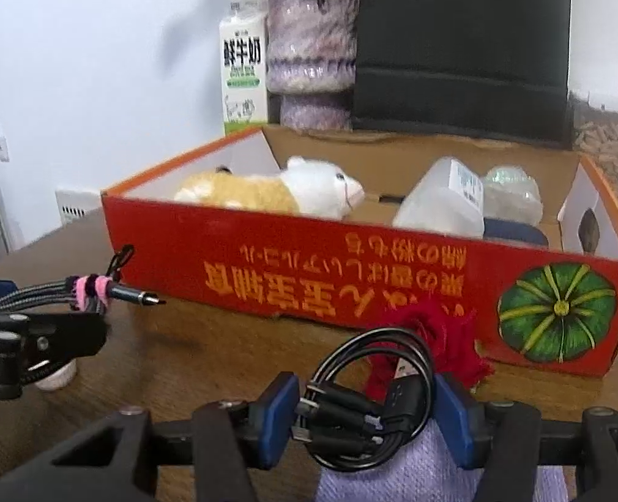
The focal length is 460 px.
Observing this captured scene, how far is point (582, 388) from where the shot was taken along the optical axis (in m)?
0.195

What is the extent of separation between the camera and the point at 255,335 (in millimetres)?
260

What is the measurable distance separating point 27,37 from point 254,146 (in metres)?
1.103

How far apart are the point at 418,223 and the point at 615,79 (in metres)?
0.447

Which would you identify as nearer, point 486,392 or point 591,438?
point 591,438

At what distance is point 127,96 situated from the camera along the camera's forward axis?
915 mm

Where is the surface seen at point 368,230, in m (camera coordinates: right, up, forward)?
(0.028, 0.010, 0.216)

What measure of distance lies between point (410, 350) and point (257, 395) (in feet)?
0.318

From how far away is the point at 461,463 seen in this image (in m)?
0.089

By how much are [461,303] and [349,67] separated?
439 mm

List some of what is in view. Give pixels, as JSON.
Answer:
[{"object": "purple cloth", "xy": [428, 475]}, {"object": "bundled black cable", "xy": [366, 408]}]

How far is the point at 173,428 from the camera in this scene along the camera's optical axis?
90mm

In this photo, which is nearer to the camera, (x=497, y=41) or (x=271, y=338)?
(x=271, y=338)

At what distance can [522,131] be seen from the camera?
0.460 m

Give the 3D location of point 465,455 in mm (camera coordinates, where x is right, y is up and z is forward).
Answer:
(33, -44, 87)

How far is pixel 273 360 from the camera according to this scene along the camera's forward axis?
0.239 m

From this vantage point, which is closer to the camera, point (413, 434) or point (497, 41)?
point (413, 434)

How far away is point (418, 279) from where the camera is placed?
0.217 meters
